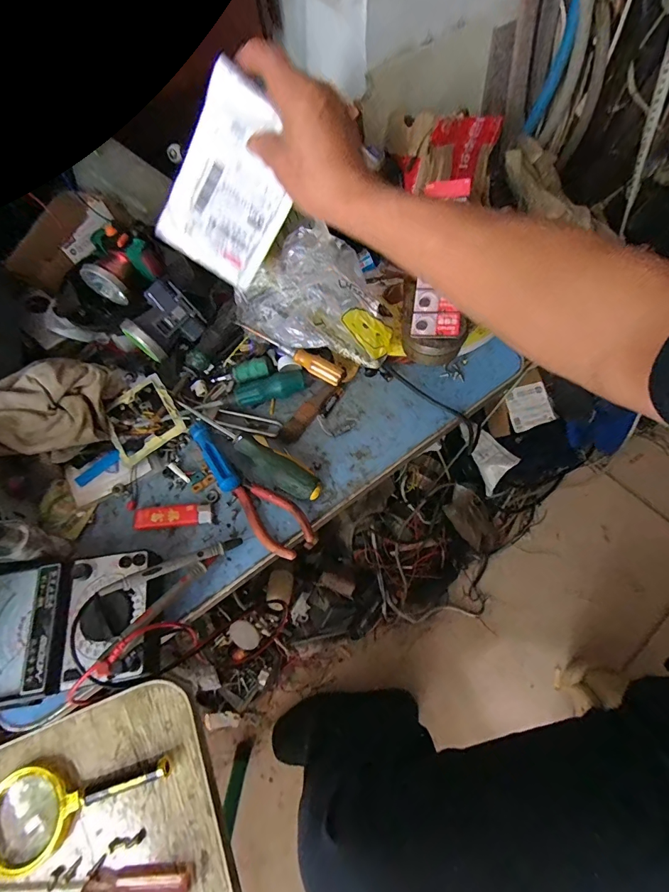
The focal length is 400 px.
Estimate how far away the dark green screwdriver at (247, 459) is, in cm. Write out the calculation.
Edge pixels: (196, 420), (321, 484)
Real span across the line of sight ≈ 15.5 cm
Span in the image = √((321 - 196)² + (484 - 420)²) = 140 px
Distance = focal length · real span / span in the image = 400 · 15.5 / 140 = 44.3 cm
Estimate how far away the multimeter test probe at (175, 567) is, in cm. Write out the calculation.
Edge pixels: (95, 594), (242, 540)
Real span across the line of sight ≈ 15.1 cm
Span in the image = √((242 - 95)² + (594 - 540)²) = 157 px
Distance = focal length · real span / span in the image = 400 · 15.1 / 157 = 38.5 cm
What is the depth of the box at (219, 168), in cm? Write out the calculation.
Edge pixels: (263, 93), (201, 266)
Real span across the line of sight ≈ 18.9 cm
Span in the image = √((263 - 201)² + (266 - 93)²) = 184 px
Distance = focal length · real span / span in the image = 400 · 18.9 / 184 = 41.1 cm
